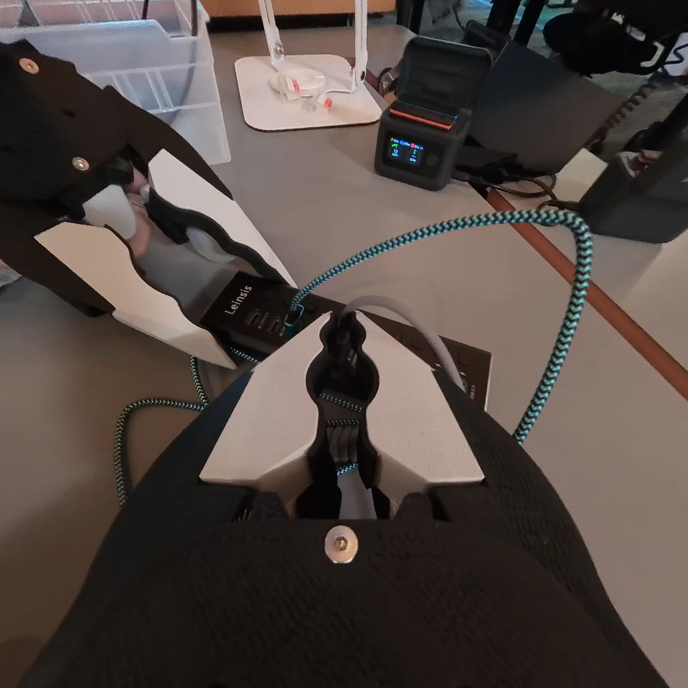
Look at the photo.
Query: Which sits closer to the camera, pixel (152,360) or the brown strip seen at (614,316), in this frame? Reply in plain English.
Result: Of pixel (152,360) and the brown strip seen at (614,316), the shallower in depth is pixel (152,360).
Query: How far is the small screen seen at (409,149) from me, looking through this camera (cm)? Reply in plain English.
Result: The small screen seen at (409,149) appears at a camera distance of 26.3 cm.
Query: Which has the larger depth value, pixel (313,248) or pixel (258,387)? Reply in plain English.
Result: Between pixel (313,248) and pixel (258,387), the one lying at greater depth is pixel (313,248).
Query: Between pixel (497,0) and pixel (251,45), which is nearer the lens? Reply in plain English.
Result: Comparing how far pixel (251,45) and pixel (497,0) are from the camera, the nearer is pixel (251,45).
